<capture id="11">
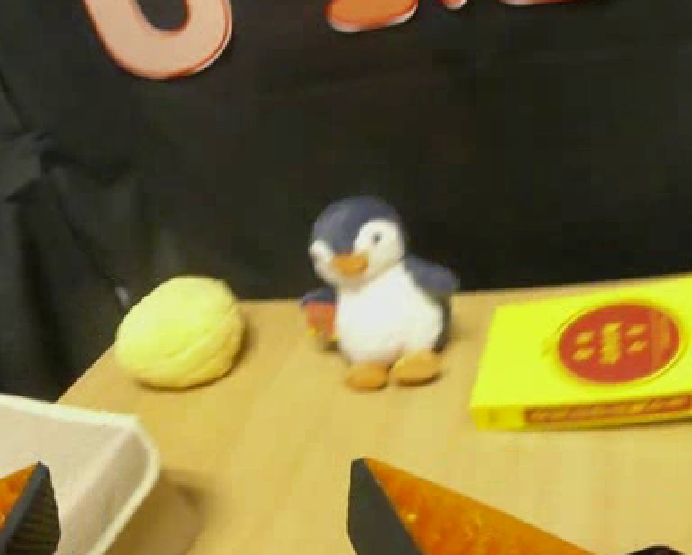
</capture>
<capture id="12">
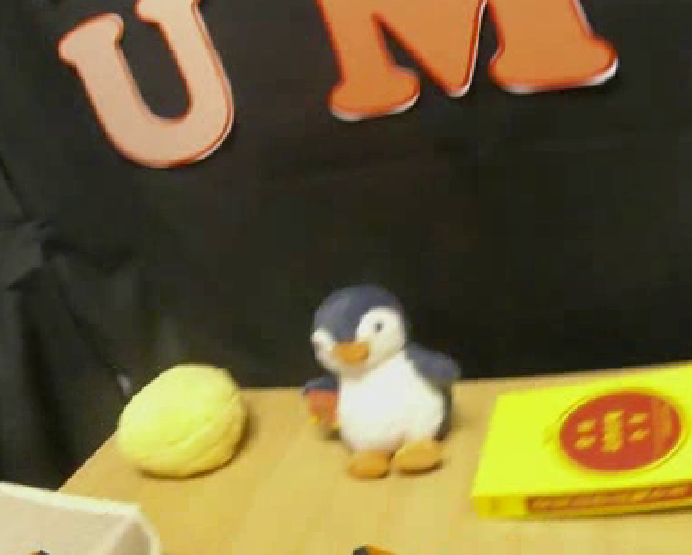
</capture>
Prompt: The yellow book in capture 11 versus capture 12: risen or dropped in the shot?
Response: Risen

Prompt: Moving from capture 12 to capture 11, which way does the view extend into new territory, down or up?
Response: Down

